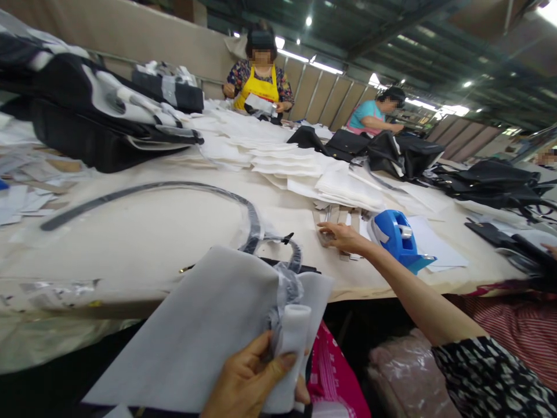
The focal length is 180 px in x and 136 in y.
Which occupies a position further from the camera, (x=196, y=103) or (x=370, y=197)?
(x=196, y=103)

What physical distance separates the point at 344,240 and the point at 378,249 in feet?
0.222

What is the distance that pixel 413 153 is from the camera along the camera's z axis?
2.737ft

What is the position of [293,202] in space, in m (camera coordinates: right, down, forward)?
(0.052, -0.026, 0.572)

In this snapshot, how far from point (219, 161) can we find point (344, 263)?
572 millimetres

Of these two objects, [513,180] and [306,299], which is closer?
[306,299]

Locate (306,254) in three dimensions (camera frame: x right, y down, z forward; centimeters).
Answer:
(6.8, 13.8, 41.3)

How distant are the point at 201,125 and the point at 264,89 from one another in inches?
32.57

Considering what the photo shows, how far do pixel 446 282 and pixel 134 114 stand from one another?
94.8cm

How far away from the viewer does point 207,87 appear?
6.671ft

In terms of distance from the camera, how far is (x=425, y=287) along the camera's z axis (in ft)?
0.829

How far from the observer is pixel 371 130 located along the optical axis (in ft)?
5.248

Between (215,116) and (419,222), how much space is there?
3.773 feet

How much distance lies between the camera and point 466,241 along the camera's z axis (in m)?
0.583

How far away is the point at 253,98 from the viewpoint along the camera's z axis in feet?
4.108

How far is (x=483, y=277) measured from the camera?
0.449 metres

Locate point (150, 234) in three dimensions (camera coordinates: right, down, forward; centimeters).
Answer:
(-23.8, 6.4, 38.5)

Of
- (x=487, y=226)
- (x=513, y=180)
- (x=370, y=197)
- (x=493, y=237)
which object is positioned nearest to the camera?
(x=370, y=197)

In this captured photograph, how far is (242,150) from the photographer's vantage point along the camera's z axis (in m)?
0.720

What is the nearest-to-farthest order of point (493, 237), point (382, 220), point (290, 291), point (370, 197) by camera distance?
point (290, 291)
point (382, 220)
point (370, 197)
point (493, 237)

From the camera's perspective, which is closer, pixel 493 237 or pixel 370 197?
pixel 370 197

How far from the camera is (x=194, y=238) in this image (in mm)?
395

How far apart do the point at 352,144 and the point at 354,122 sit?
0.796m
